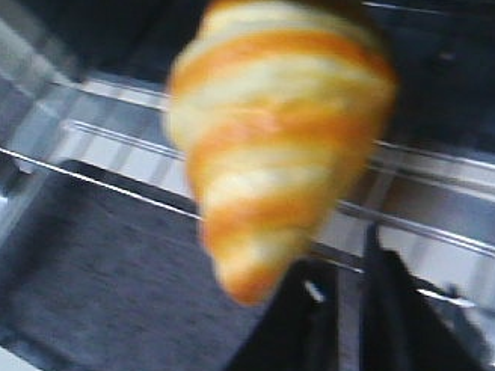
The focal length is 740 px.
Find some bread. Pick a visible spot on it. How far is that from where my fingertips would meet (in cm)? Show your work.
Where the fingertips would meet: at (349, 313), depth ≈ 11.7 cm
Bread: at (282, 85), depth ≈ 23.2 cm
Ahead = object depth − fingertip depth = 23.2 − 11.7 = 11.5 cm
Right of the fingertips ≈ -1.8 cm
Down from the fingertips ≈ -3.9 cm
Total distance = √(ahead² + right² + down²) = √(11.5² + (-1.8)² + (-3.9)²) = 12.3 cm
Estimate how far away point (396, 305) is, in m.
0.094
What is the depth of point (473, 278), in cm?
26.1
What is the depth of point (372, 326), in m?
0.094
